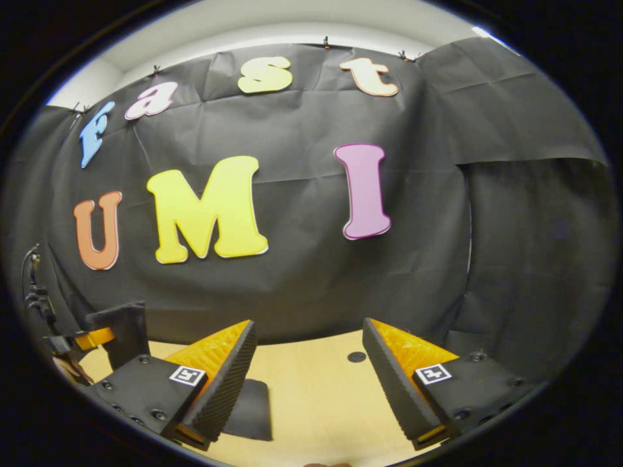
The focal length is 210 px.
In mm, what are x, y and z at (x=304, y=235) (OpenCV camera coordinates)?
(-20, 7, 559)

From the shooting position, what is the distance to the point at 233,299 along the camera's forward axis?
543 mm

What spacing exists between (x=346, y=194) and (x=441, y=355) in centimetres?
52.4

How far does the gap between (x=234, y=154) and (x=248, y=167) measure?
2.69 inches

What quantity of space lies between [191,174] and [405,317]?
903 mm

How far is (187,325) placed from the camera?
519 mm

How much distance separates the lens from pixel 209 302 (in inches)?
20.84

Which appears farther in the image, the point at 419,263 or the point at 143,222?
the point at 419,263

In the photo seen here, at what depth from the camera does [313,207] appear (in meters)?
0.555

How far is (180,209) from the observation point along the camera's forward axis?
0.501 m

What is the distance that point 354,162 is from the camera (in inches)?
21.71

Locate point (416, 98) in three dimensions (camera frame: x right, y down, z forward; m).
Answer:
(0.375, -0.549, 0.526)

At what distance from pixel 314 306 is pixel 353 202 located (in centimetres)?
37.0

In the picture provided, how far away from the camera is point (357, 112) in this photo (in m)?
0.554

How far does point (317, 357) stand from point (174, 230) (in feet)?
1.988

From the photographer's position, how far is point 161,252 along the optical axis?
1.634ft

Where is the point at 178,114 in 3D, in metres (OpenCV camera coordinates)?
(-0.439, -0.456, 0.480)

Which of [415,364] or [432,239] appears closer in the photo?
[415,364]

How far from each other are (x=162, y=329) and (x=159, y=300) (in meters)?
0.136

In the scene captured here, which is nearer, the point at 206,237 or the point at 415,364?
the point at 415,364

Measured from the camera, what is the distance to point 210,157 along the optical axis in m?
0.519
